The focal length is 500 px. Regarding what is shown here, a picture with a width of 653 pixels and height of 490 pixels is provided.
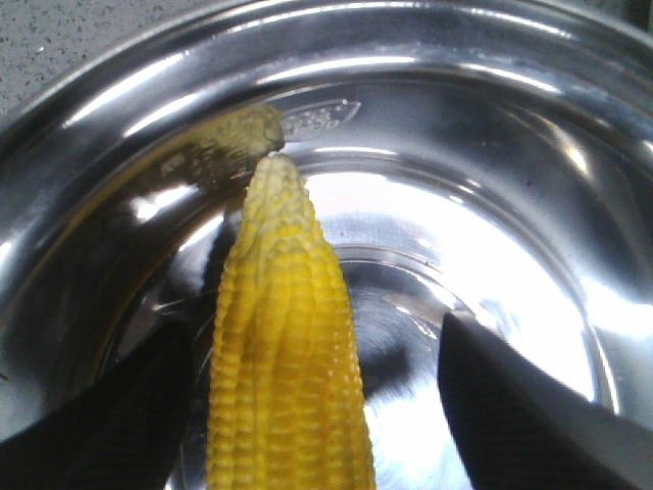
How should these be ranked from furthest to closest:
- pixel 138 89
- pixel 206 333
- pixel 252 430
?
pixel 206 333
pixel 252 430
pixel 138 89

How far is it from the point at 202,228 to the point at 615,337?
136 millimetres

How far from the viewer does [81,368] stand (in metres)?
0.146

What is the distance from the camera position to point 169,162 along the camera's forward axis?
124 mm

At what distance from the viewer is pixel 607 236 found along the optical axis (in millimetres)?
148

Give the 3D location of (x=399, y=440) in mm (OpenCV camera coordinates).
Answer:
(27, 69, 162)

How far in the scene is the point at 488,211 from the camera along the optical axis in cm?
16.4

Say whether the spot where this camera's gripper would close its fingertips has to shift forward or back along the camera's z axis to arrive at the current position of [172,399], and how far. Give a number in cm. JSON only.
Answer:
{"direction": "back", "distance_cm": 1.9}

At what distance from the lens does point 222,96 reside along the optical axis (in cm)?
11.0

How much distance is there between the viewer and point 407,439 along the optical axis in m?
0.162

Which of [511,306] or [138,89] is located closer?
[138,89]

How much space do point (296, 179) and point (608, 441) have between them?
104 millimetres

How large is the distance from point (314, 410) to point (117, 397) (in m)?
0.061

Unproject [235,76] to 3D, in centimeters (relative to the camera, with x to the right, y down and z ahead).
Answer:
(-1.7, -3.2, 10.8)

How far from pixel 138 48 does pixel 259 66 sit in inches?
1.03

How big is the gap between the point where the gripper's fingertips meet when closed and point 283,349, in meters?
0.014

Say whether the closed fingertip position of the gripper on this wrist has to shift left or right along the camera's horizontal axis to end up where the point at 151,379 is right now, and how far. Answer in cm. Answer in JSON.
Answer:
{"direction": "left", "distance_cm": 2.9}

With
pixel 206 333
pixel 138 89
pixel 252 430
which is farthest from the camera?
pixel 206 333

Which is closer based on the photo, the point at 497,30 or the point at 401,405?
the point at 497,30

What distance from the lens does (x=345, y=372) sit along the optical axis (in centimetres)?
13.8

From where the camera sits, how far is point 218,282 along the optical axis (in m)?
0.160

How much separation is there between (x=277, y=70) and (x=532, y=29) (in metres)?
0.055

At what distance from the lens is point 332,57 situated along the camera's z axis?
0.355 ft

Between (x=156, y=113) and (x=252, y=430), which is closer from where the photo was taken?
(x=156, y=113)

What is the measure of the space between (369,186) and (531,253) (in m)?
0.059

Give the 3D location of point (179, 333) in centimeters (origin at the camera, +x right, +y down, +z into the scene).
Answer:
(-2.9, 2.3, 10.7)

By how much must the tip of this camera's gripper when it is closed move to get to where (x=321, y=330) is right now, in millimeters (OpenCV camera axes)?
(2, -2, 14)
